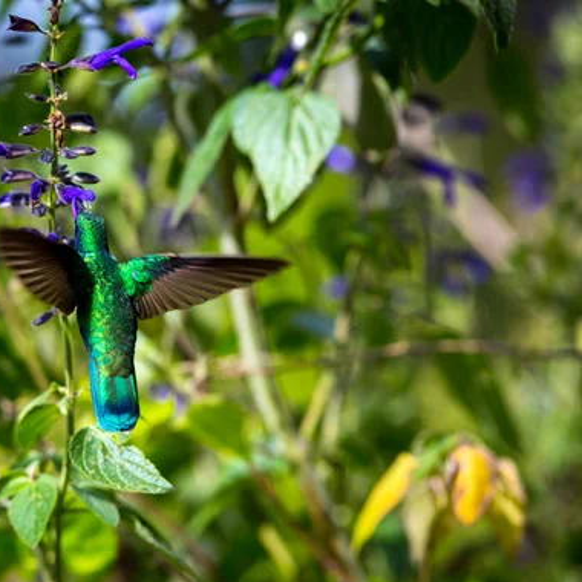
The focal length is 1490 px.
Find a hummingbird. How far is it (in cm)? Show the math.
Pixel: (120, 299)
Opposite edges: (3, 259), (285, 265)
Size in pixels = sqrt((285 - 3)^2 + (265 - 259)^2) = 282 px
Actual size: about 11.2 cm
Depth = focal length * actual size / size in pixels = 1490 * 11.2 / 282 = 59.2 cm
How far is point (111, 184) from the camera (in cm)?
94.8
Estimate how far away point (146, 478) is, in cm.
56.5
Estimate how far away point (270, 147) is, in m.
0.707
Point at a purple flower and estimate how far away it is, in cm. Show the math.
Pixel: (112, 57)
Opposite edges: (66, 66), (153, 43)
Size in pixels = sqrt((153 - 66)^2 + (66 - 43)^2) = 90 px
Actual size: about 3.6 cm
Depth = focal length * actual size / size in pixels = 1490 * 3.6 / 90 = 59.6 cm
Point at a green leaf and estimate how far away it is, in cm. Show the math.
Pixel: (284, 141)
Opposite edges: (277, 218), (287, 92)
Size in pixels = sqrt((287 - 277)^2 + (218 - 92)^2) = 126 px
Actual size: about 6.0 cm
Depth = focal length * actual size / size in pixels = 1490 * 6.0 / 126 = 71.0 cm
